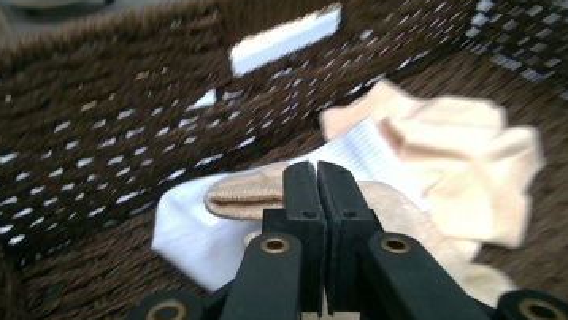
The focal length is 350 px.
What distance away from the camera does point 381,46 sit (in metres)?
0.248

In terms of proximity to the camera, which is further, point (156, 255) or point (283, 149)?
point (283, 149)

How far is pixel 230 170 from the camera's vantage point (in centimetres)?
22.8

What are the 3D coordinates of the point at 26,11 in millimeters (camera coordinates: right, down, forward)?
(-1169, -672, 1550)

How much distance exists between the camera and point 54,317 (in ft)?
0.558

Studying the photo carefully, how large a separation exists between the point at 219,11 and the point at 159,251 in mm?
122

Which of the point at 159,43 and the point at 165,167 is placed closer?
the point at 159,43

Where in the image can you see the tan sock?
(245,197)

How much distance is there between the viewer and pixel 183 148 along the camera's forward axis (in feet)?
0.659

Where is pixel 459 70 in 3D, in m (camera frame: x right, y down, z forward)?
(0.145, -0.074, 0.290)

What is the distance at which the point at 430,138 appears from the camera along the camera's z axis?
208mm

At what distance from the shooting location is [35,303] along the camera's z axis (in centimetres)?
17.3

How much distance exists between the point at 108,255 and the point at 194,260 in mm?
60

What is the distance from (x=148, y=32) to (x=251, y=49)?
0.186ft

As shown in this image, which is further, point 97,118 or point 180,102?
point 180,102

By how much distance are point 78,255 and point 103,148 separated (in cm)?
6.8

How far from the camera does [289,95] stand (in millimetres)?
226

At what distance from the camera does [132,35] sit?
0.490ft
